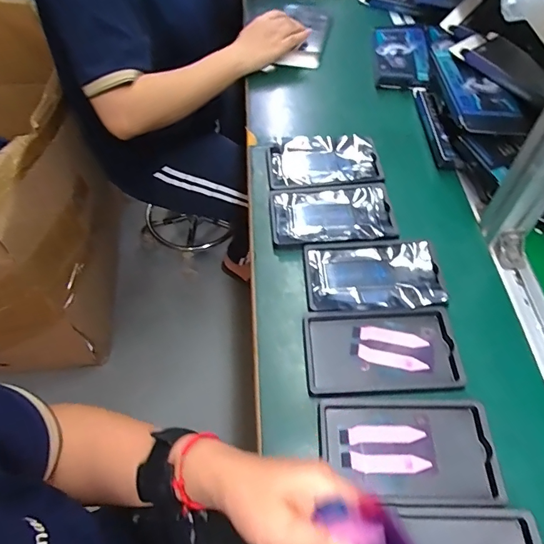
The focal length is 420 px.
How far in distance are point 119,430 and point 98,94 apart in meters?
0.50

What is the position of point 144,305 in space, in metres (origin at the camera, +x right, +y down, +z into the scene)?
(-0.394, 0.103, 1.301)

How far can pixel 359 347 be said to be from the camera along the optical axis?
46.0 centimetres

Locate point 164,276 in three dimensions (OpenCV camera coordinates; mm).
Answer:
(-336, 13, 1317)

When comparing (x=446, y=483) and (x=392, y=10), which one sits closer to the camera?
(x=446, y=483)

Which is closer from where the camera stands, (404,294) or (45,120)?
(404,294)

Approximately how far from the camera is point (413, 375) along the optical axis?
44.0 centimetres

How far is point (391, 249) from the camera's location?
0.52 metres

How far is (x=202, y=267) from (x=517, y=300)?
964 millimetres

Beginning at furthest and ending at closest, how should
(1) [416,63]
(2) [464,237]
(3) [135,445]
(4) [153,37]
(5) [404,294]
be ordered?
(4) [153,37] > (1) [416,63] > (2) [464,237] > (5) [404,294] > (3) [135,445]

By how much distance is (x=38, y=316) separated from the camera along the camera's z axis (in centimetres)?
92.4

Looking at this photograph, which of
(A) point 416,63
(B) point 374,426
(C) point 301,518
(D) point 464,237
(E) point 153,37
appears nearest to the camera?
(C) point 301,518

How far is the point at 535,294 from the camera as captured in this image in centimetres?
49.7

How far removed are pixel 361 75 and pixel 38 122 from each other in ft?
1.92

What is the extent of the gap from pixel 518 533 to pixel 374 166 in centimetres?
44.6

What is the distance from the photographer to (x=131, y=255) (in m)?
1.33

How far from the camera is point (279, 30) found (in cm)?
70.2

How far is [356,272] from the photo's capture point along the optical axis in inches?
19.96

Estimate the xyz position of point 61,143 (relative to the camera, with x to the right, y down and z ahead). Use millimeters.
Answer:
(-419, -256, 840)

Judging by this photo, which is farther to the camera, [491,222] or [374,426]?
[491,222]

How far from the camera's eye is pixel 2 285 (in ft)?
2.73

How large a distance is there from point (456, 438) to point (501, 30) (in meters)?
0.61

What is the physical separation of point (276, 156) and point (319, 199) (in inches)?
3.99
